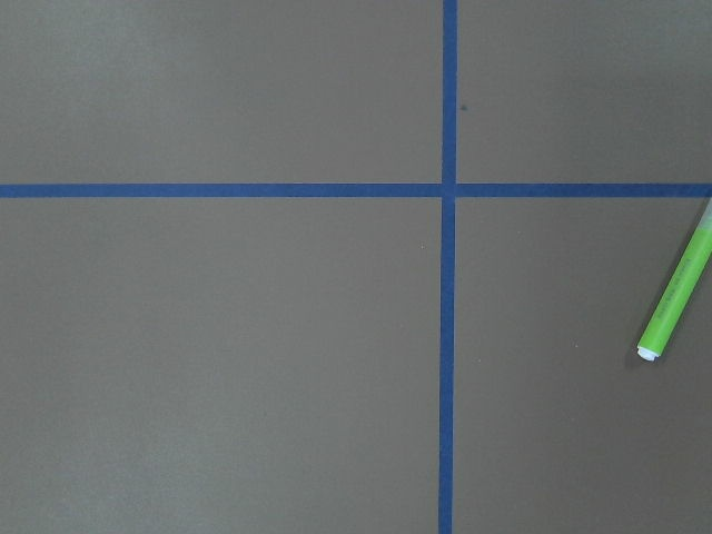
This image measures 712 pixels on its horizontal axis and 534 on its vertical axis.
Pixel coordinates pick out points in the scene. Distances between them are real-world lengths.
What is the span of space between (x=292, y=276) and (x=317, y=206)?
2.19 inches

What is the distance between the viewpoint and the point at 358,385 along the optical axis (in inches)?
15.22

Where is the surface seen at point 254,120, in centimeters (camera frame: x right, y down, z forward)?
(-7.6, -11.0, 38.3)

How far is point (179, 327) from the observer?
392mm

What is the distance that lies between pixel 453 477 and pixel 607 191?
23.8 centimetres

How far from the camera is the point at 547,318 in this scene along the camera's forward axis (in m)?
0.38

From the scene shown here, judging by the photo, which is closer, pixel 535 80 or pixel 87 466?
pixel 535 80

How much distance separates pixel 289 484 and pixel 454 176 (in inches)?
10.32

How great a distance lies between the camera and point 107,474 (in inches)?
15.73

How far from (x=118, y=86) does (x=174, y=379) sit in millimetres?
226

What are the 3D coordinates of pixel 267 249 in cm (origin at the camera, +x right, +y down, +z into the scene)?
(-6.6, -1.5, 38.6)

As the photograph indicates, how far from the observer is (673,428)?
1.232 ft

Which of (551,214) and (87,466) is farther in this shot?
(87,466)

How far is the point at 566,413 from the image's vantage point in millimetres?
379

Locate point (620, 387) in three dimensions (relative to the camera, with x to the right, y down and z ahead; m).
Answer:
(0.193, 0.087, 0.377)

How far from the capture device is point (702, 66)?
0.36 metres

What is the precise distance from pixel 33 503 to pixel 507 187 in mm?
439

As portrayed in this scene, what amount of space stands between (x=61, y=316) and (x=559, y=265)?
376mm

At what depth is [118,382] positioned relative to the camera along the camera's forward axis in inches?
15.60

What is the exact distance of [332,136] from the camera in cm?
38.0
